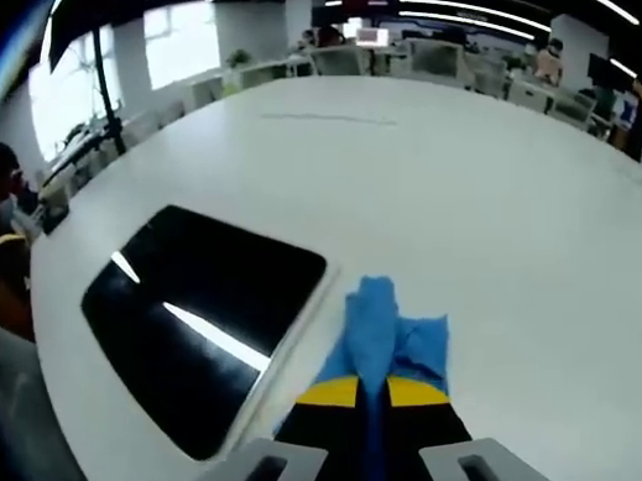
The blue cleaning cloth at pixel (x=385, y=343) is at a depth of 11 cm.
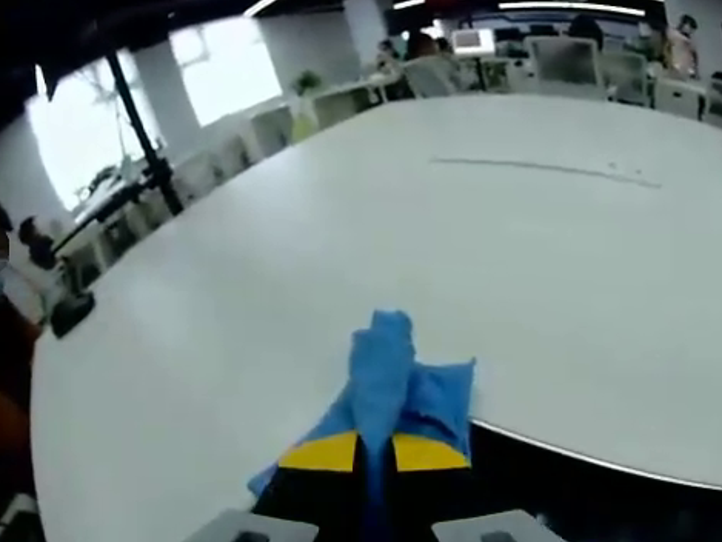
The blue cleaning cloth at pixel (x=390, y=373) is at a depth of 11 cm.
